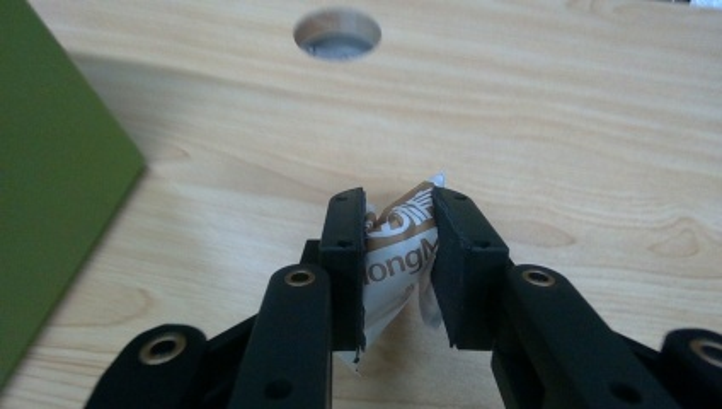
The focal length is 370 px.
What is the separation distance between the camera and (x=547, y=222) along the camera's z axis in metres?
0.148

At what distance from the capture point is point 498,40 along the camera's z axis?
0.212 metres

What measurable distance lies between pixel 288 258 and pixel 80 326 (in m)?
0.072

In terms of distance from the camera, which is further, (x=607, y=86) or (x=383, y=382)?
(x=607, y=86)

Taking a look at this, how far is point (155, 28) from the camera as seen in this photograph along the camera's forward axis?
8.29 inches

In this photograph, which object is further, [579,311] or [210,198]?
[210,198]

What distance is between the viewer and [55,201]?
0.116m

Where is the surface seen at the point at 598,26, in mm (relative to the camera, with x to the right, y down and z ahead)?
(145, -108, 222)

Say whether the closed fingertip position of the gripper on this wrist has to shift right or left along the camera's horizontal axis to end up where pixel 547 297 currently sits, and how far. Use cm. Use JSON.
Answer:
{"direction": "right", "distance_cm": 2.4}

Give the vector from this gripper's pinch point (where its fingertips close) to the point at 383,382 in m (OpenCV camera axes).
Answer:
(-0.001, 0.047, 0.003)

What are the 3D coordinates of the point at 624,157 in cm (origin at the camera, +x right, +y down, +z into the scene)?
(12.1, -2.2, 16.7)

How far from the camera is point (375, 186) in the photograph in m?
0.155

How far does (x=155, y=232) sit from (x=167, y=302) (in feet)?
0.098

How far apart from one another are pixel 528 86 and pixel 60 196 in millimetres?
207

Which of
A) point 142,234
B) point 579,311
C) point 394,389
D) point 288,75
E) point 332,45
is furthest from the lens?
point 332,45

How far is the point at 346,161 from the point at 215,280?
2.83 inches

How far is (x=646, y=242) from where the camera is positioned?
144 millimetres

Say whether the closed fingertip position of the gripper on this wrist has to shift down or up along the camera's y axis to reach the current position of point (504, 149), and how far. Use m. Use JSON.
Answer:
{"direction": "up", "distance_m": 0.034}

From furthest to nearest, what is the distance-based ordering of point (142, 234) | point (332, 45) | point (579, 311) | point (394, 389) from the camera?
point (332, 45) → point (142, 234) → point (394, 389) → point (579, 311)

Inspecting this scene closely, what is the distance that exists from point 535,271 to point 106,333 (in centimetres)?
13.1

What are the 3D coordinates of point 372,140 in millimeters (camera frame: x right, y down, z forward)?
(6, -30, 169)

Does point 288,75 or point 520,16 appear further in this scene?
point 520,16

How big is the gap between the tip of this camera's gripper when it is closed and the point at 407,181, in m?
0.050

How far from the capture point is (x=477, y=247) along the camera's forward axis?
0.074m

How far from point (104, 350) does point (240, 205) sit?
0.066 m

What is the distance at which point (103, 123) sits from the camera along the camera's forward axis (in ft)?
0.424

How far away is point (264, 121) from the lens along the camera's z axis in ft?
0.569
